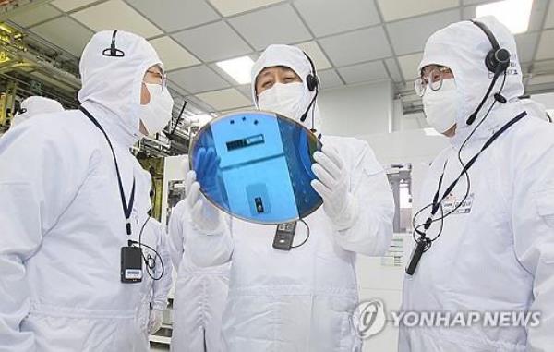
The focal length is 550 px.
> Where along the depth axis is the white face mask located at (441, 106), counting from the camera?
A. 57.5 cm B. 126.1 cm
B
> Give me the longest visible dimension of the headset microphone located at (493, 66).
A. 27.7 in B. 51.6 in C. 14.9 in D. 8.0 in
D
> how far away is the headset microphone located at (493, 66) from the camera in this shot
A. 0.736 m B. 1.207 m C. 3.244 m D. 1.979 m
B
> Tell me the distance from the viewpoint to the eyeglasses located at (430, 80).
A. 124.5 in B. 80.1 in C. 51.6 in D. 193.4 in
C
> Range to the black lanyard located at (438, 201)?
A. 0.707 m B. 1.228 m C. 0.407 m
B
